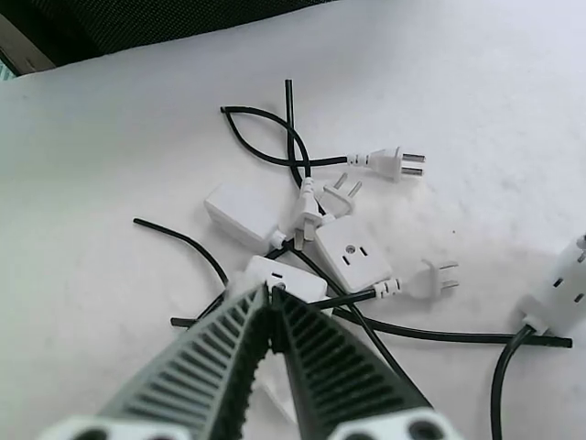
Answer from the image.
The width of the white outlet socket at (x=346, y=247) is 1.2 in.
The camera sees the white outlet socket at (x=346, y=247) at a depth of 9.1 in.
